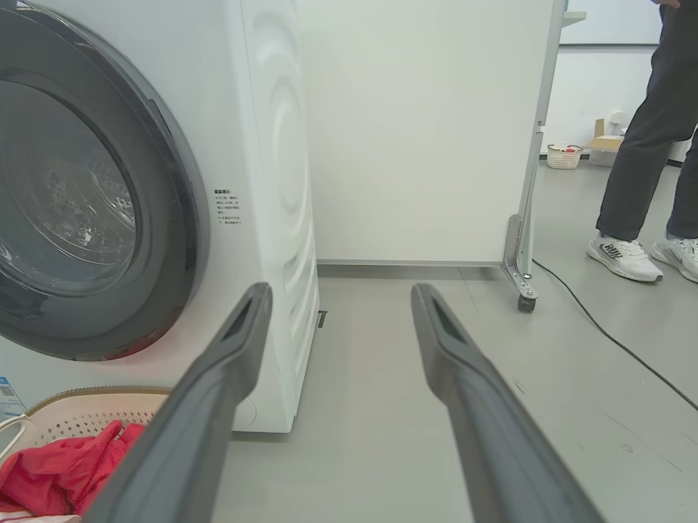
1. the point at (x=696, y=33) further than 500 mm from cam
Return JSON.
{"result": true}
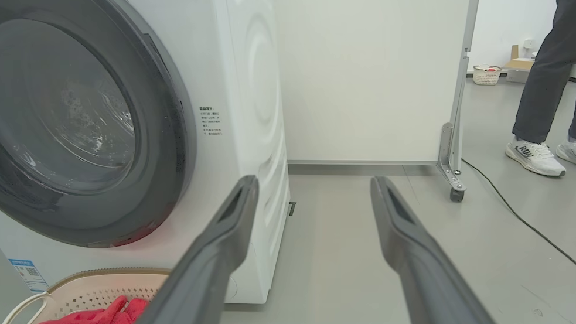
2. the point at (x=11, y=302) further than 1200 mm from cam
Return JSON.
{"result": false}
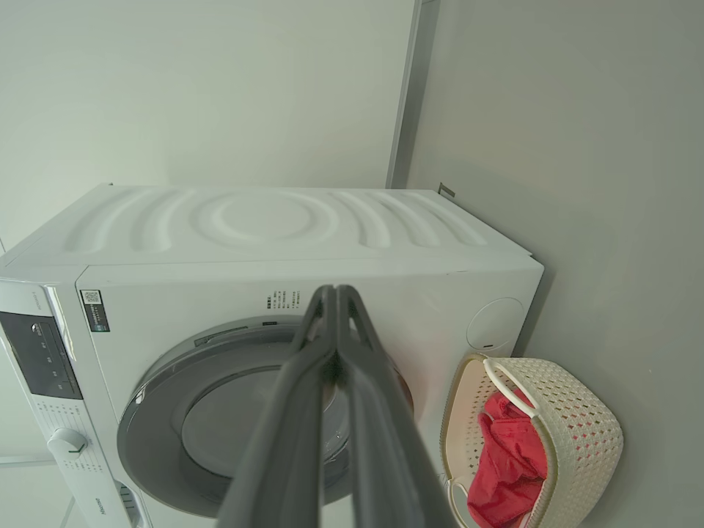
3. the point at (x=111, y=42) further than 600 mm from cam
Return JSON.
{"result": true}
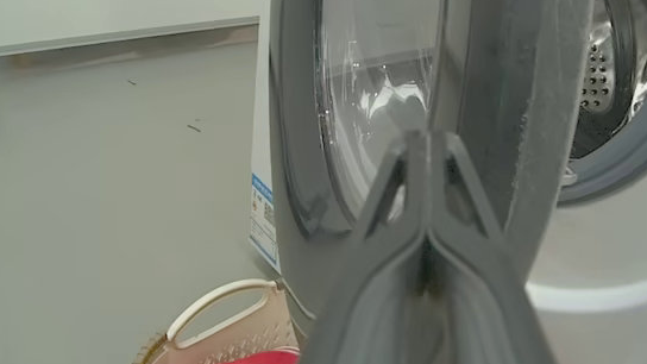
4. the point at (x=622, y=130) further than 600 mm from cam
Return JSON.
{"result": false}
